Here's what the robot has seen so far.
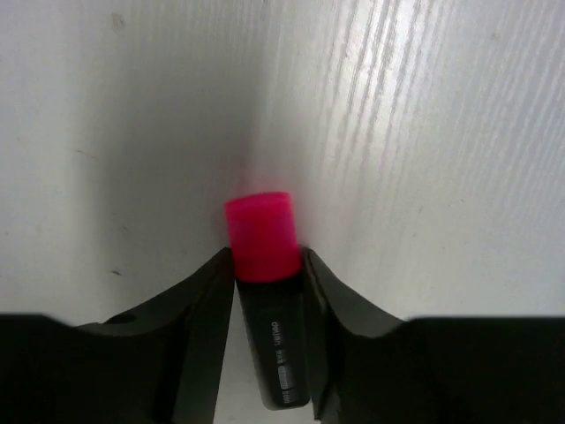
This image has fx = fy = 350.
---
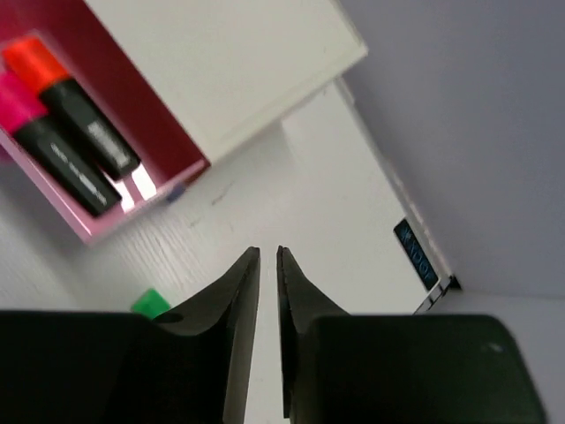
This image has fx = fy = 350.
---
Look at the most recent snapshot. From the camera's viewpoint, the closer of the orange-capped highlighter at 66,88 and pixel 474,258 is the orange-capped highlighter at 66,88.
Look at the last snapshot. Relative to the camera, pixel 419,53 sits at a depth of 39.2 cm.
